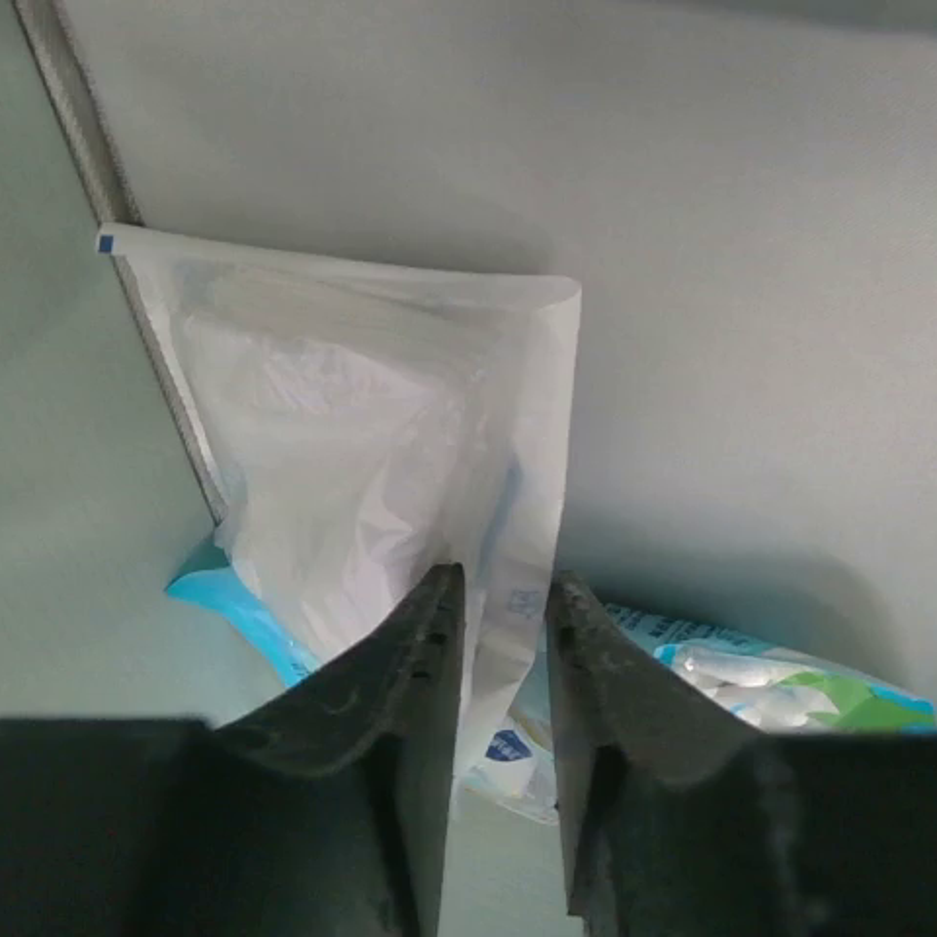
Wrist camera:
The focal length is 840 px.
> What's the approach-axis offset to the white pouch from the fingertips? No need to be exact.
2 cm
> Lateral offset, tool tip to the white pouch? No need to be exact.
Left by 2 cm
